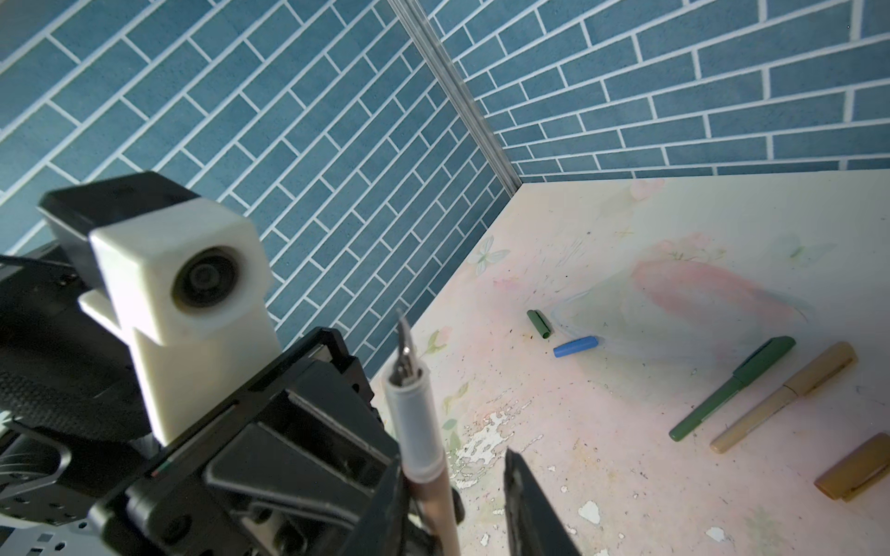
<question>How far forward of the tool tip is the tan pen @ x=743, y=425, along the tool axis, in centimetres?</question>
<answer>I'd say 13.5 centimetres.</answer>
<question>Tool tip moves 9 centimetres along its heading. Still short of the green pen @ x=777, y=346 afterwards? Yes or no?</question>
<answer>Yes.</answer>
<question>Which side would I find the tan pen @ x=743, y=425 on relative to my fingers, left or right?</question>
<answer>The answer is right.</answer>
